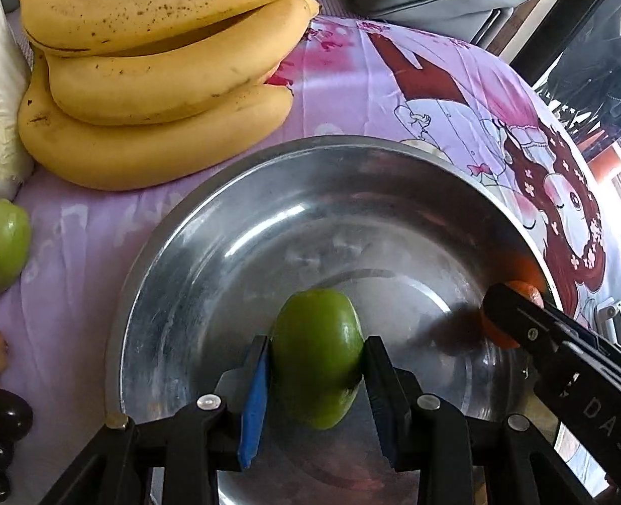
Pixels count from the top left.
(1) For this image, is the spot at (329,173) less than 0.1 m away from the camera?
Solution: no
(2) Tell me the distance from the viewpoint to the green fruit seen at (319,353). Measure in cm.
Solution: 10.4 cm
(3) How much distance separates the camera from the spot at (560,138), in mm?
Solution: 275 mm
